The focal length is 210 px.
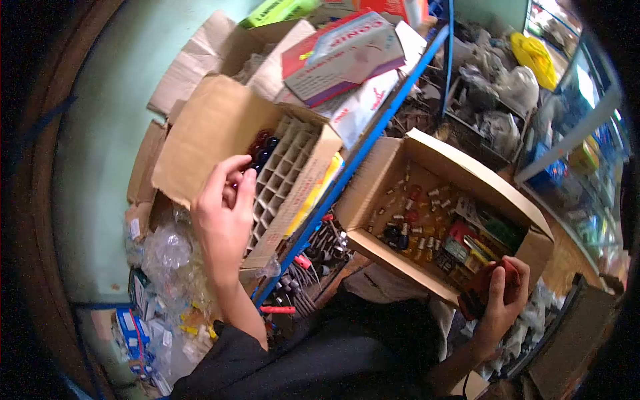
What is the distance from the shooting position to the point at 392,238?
391 millimetres

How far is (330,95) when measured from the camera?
285 millimetres

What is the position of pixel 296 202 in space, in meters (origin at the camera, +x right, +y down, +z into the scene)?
(-0.039, -0.002, 0.294)

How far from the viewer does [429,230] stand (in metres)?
0.38

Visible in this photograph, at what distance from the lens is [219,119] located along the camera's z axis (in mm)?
309

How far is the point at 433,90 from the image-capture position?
90.9 cm

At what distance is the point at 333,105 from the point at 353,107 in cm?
3.2

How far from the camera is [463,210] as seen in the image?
1.033 ft

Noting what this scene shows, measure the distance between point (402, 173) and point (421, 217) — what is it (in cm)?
10.0

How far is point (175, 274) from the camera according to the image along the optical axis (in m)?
0.39

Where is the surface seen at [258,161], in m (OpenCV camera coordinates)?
(-0.106, -0.069, 0.315)

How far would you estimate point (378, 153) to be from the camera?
1.154 feet

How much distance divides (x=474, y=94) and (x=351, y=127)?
0.89m

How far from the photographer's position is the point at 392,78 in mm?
322

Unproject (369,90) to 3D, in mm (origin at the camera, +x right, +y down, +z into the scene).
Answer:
(73, -182, 285)

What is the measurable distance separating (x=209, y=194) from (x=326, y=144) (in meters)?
0.17
